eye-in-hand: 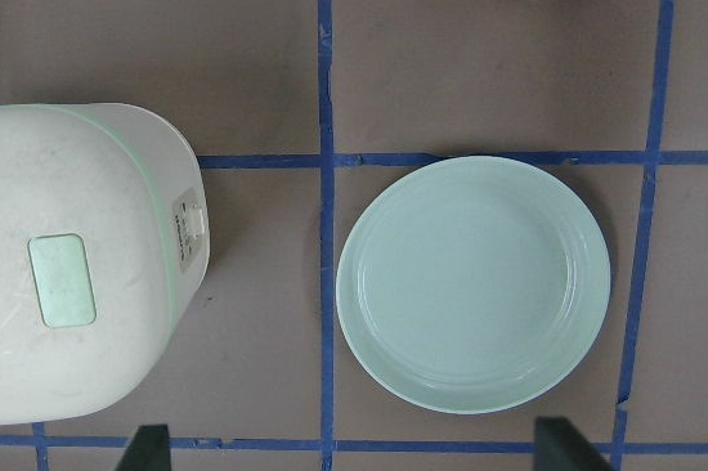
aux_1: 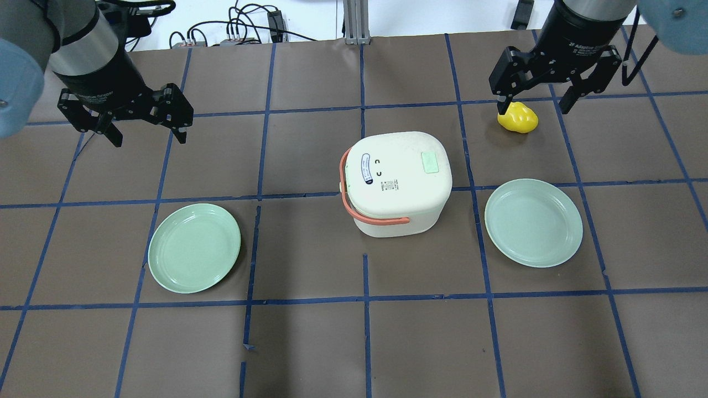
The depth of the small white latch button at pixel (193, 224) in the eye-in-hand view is 378 mm.
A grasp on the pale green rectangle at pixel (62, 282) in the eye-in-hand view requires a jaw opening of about 26 mm.
